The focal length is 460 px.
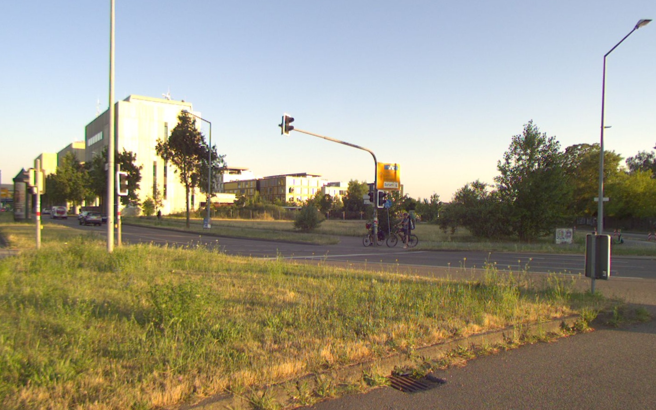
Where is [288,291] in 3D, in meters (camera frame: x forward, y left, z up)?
(7.68, 0.67, -1.39)

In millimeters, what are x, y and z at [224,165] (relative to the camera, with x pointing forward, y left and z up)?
(43485, 9689, 3557)

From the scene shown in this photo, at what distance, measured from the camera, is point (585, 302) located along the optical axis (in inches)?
288

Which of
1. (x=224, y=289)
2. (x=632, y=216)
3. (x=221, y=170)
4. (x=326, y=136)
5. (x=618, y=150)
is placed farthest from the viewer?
(x=618, y=150)

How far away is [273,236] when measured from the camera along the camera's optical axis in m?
31.5

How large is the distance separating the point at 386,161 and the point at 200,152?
24.2 m

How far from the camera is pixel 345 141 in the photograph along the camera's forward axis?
81.2ft

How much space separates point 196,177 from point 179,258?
37280 mm

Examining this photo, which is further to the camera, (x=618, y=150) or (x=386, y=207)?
(x=618, y=150)

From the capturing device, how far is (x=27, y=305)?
6142 mm

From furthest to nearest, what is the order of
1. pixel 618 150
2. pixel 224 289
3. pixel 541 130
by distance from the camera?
pixel 618 150
pixel 541 130
pixel 224 289

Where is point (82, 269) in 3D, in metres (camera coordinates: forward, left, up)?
(10.09, 5.41, -1.37)

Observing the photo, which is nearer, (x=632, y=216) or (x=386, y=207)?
(x=386, y=207)

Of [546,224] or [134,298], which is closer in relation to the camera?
[134,298]

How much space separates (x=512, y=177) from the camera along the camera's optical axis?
30916 millimetres

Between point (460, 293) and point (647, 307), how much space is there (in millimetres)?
3010

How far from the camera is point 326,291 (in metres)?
7.77

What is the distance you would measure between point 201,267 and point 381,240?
2036cm

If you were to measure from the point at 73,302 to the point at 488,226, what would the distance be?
29579 mm

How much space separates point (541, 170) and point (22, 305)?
3179 centimetres

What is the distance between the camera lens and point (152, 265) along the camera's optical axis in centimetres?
1097

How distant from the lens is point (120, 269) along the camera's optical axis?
31.4ft

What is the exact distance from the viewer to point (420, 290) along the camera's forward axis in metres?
7.89
